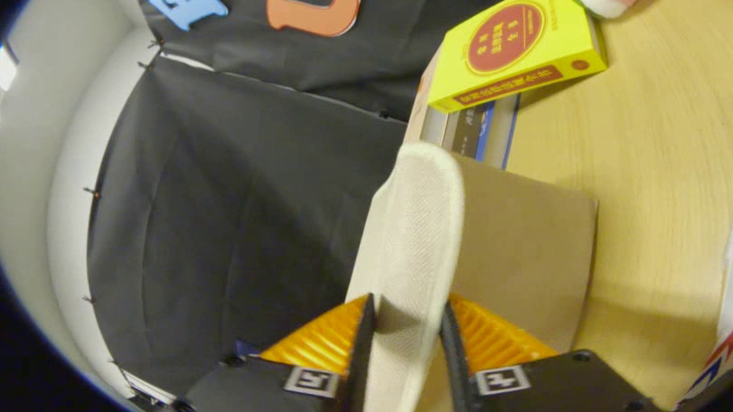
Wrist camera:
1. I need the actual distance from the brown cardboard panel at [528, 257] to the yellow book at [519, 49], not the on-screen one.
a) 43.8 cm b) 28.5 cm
b)
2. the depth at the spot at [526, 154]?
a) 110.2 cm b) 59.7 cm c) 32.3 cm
c)
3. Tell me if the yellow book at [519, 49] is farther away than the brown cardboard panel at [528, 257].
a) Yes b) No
a)
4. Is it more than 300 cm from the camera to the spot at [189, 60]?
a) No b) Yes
a)
